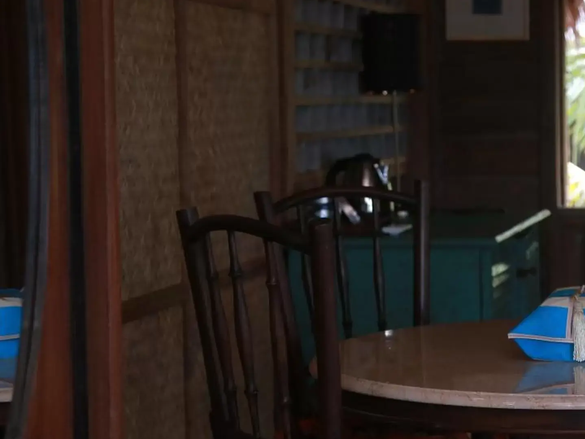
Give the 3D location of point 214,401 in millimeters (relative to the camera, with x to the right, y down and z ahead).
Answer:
(-149, 348, 2461)

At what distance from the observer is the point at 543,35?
5546 mm

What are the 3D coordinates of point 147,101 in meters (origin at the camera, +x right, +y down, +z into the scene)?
(-0.34, -0.28, 3.00)

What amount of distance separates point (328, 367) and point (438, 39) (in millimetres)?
3778

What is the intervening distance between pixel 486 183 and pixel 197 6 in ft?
8.64

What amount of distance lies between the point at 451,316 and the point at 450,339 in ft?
4.39

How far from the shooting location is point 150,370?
118 inches

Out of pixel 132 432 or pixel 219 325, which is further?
pixel 132 432

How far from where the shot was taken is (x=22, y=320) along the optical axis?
1.60 meters

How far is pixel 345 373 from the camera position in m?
2.28

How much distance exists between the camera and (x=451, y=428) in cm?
209

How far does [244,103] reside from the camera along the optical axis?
3.68 meters

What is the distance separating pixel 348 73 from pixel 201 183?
1.57 metres

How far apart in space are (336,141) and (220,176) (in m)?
1.19

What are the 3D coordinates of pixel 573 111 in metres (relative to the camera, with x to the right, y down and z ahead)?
(1.27, -0.49, 5.62)

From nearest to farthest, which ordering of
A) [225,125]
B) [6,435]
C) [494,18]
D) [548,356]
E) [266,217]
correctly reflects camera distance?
[6,435]
[548,356]
[266,217]
[225,125]
[494,18]

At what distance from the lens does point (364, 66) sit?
489 centimetres

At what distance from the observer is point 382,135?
17.4 feet

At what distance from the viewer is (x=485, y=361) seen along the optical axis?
7.68ft

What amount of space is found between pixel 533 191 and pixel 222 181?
2.47 m

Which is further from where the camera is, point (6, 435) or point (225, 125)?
point (225, 125)

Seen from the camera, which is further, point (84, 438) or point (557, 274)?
point (557, 274)

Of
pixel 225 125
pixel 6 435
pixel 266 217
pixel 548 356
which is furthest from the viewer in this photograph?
pixel 225 125
